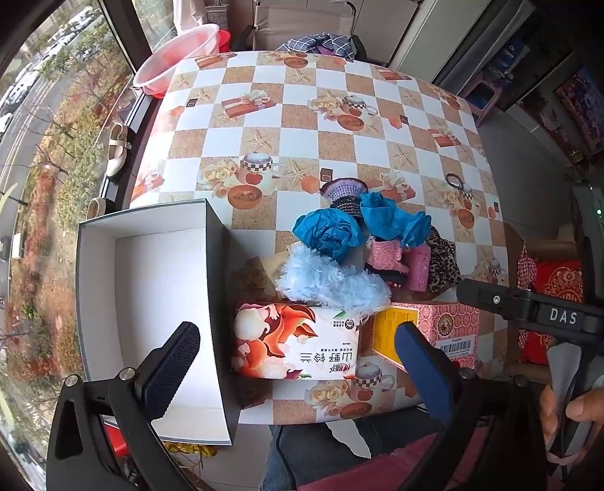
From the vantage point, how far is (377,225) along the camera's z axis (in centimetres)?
25.8

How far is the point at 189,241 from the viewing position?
1.032ft

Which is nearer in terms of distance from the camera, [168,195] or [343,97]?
[168,195]

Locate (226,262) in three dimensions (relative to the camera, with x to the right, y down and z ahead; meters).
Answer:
(-0.099, 0.007, 0.319)

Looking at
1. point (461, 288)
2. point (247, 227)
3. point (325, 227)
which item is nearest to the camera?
point (461, 288)

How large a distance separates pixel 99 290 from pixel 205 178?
9.54 inches

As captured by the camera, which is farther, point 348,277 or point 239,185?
point 239,185

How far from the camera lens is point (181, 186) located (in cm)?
32.8

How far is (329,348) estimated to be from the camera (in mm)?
252

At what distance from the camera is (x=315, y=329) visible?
10.02 inches

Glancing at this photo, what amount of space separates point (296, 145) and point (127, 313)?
38.8 cm

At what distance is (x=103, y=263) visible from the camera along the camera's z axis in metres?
0.26

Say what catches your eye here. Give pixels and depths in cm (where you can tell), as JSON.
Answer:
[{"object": "pink basin", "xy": [177, 57]}, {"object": "checkered tablecloth", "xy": [302, 113], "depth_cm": 36.5}, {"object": "tissue pack", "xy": [295, 340], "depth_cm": 25.0}, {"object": "empty white open box", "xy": [159, 302], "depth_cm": 29.7}, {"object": "leopard-print scrunchie", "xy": [441, 261], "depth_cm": 32.8}]

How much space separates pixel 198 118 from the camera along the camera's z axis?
34.4cm

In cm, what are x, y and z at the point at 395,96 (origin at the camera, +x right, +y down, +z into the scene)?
(22.2, -36.1, 39.4)

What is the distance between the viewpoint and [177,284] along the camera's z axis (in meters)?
0.30

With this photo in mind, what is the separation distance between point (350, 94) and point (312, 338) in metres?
0.46

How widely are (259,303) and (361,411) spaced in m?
0.24
